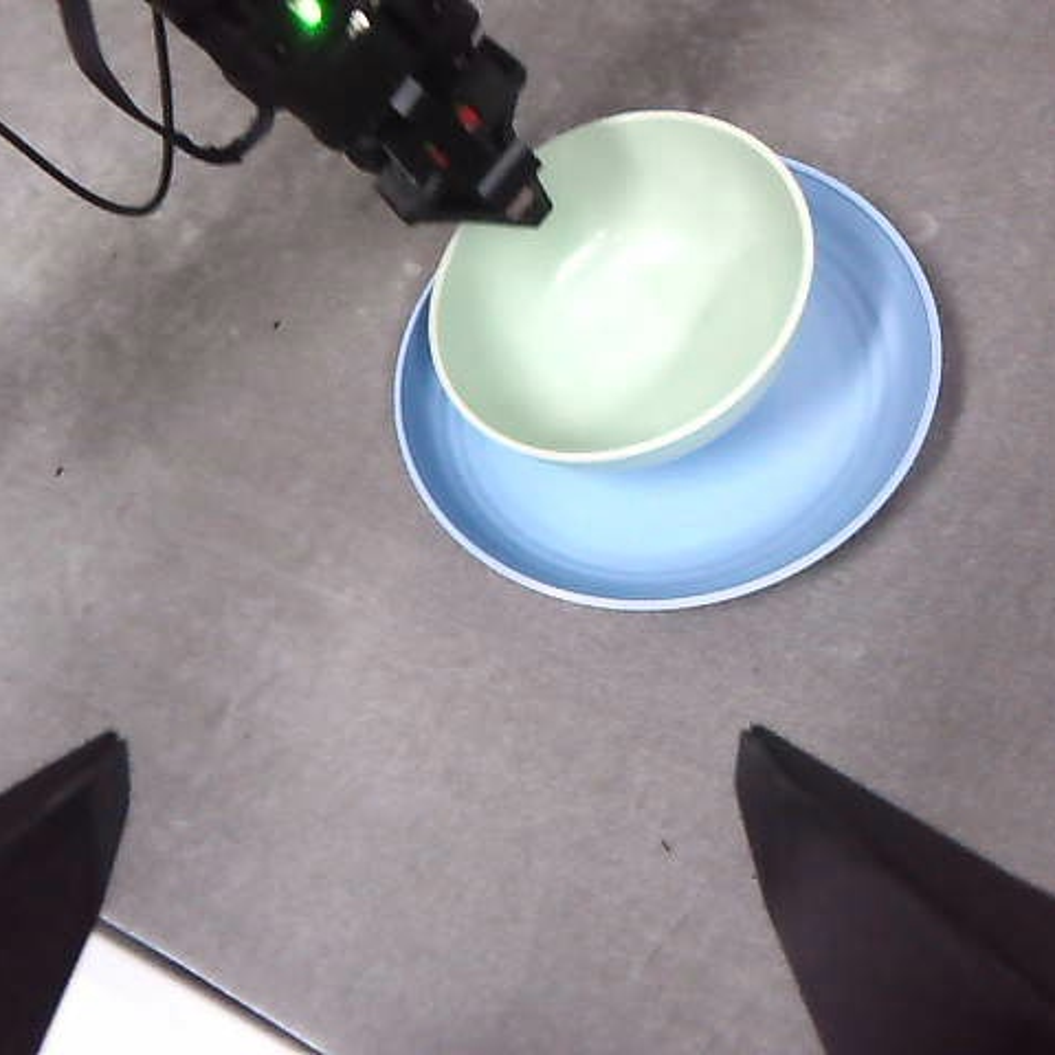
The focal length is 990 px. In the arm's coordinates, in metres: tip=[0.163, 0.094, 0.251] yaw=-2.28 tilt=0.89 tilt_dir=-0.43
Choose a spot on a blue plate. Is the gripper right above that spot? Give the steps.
Blue plate: pixel (715, 526)
Going straight down, the gripper lands at: (662, 931)
Gap right in the image ≈ 0.033 m
Gap up in the image ≈ 0.136 m
Image right, in the arm's axes = (cos(yaw), sin(yaw)) = (cos(-2.28), sin(-2.28)) = (-0.651, -0.759)
Image up, in the arm's axes = (-sin(yaw), cos(yaw)) = (0.759, -0.651)
Move = gap right × image right + gap up × image up = 0.033 × (-0.651, -0.759) + 0.136 × (0.759, -0.651) = (0.082, -0.114) m
Target = tip + move = (0.163, 0.094) + (0.082, -0.114) = (0.245, -0.020) m
Length of the move = √(0.082² + (-0.114)²) = 0.140 m
Lined up (within 0.02 m)? 0.140 ≥ 0.02, so no
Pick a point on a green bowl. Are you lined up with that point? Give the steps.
Green bowl: pixel (618, 330)
Going straight down, the gripper lands at: (662, 931)
Gap right in the image ≈ 0.007 m (measured in the arm's xy plane; from this camera angle, the point appears left of the landing spot)
Gap up in the image ≈ 0.222 m
Image right, in the arm's axes = (cos(yaw), sin(yaw)) = (cos(-2.28), sin(-2.28)) = (-0.651, -0.759)
Image up, in the arm's axes = (-sin(yaw), cos(yaw)) = (0.759, -0.651)
Move = gap right × image right + gap up × image up = 0.007 × (-0.651, -0.759) + 0.222 × (0.759, -0.651) = (0.164, -0.150) m
Target = tip + move = (0.163, 0.094) + (0.164, -0.150) = (0.327, -0.056) m
Length of the move = √(0.164² + (-0.150)²) = 0.222 m
Lined up (within 0.02 m)? 0.222 ≥ 0.02, so no
